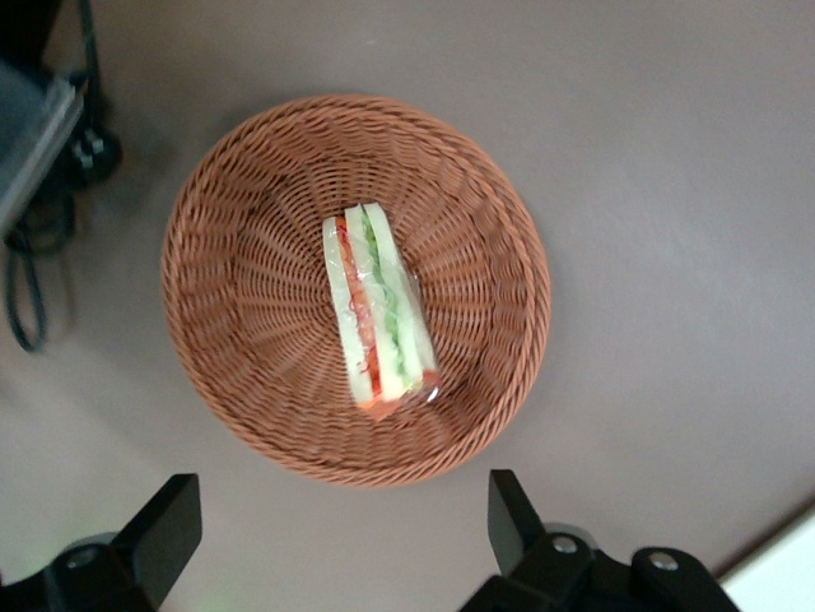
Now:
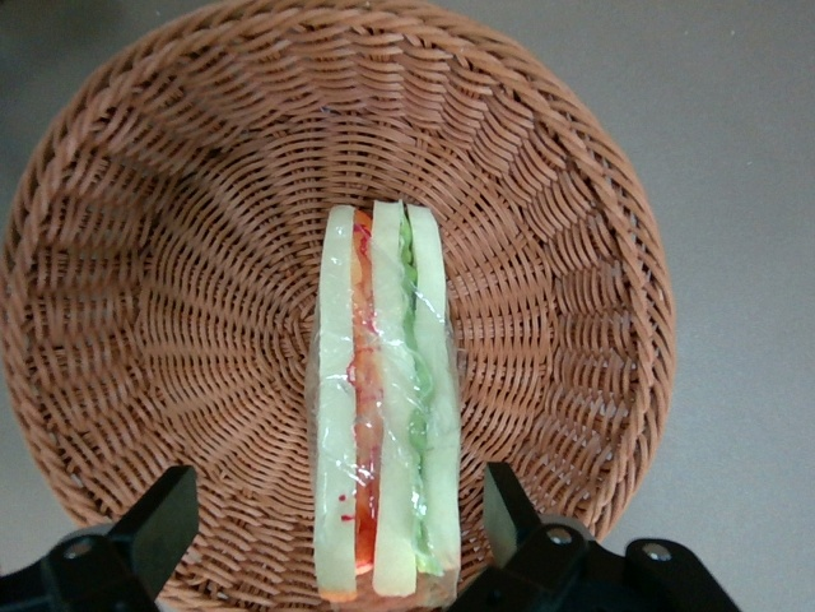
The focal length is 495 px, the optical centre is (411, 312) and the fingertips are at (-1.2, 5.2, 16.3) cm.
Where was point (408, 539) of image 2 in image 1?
[395, 373]
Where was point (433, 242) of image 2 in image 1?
[383, 222]
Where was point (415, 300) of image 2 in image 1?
[378, 258]
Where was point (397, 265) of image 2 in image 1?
[364, 242]
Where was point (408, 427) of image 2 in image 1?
[384, 322]
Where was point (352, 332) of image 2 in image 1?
[347, 285]
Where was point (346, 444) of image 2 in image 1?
[356, 339]
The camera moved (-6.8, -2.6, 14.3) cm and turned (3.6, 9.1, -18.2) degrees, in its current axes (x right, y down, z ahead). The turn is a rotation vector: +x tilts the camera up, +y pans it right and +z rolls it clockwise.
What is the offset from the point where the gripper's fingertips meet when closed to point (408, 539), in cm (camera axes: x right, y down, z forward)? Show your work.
Same point in image 1: (395, 373)
Lens distortion: small
Without the rotation = (395, 373) rotated by (-3.6, -9.1, 18.2) degrees = (292, 385)
Disparity in y = 385 - 539 = -154 px
Pixels from centre = 385 - 312 = 73 px
Depth = (focal length · move down - pixels from centre · move ahead) / disparity = (495 · (-2.6) - 73 · 14.3) / (-154) = (-1287 - 1043.9) / (-154) = -2330.9 / (-154) = 15.1 cm
Right of the camera = (x - centre x) · depth / focal length = (408 - 411) · 15.1 / 495 = -0.1 cm
Down from the camera = (y - centre y) · depth / focal length = (539 - 312) · 15.1 / 495 = 6.9 cm
Offset = (right, down, depth) - fingertips = (-0.1, 6.9, 15.1) - (-1.2, 5.2, 16.3) = (1.1, 1.7, -1.2) cm
Between the fingers? maybe
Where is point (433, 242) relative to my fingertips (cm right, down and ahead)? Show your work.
Same point in image 1: (383, 222)
Lens distortion: small
Without the rotation = (383, 222) rotated by (-3.6, -9.1, 18.2) degrees = (330, 235)
Disparity in x = 330 - 433 = -103 px
Pixels from centre = 330 - 411 = -81 px
Depth = (focal length · move right - pixels from centre · move ahead) / disparity = (495 · (-6.8) - (-81) · 14.3) / (-103) = (-3366 - (-1158.3)) / (-103) = -2207.7 / (-103) = 21.4 cm
Right of the camera = (x - centre x) · depth / focal length = (433 - 411) · 21.4 / 495 = 1.0 cm
Down from the camera = (y - centre y) · depth / focal length = (242 - 312) · 21.4 / 495 = -3.0 cm
Offset = (right, down, depth) - fingertips = (1.0, -3.0, 21.4) - (-1.2, 5.2, 16.3) = (2.2, -8.2, 5.1) cm
Between the fingers? no
